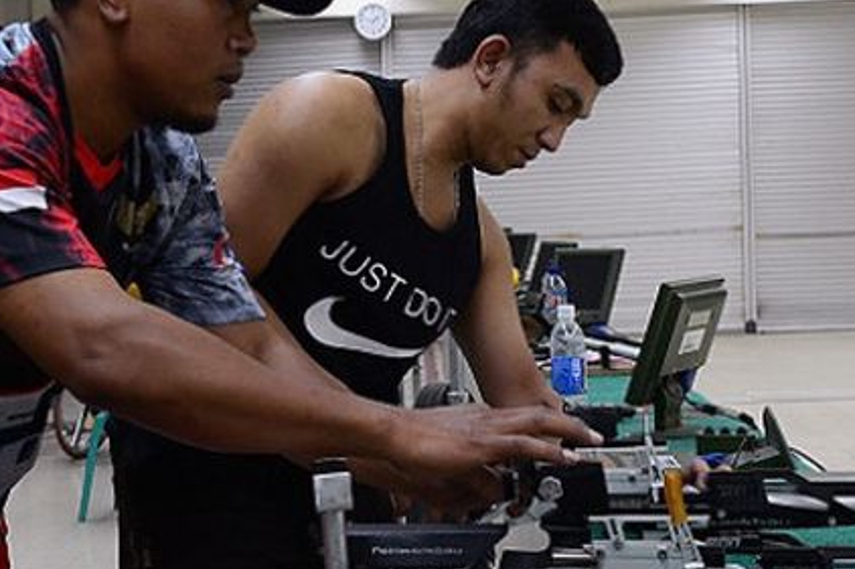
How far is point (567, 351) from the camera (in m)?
3.454
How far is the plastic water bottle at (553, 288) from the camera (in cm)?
484.8
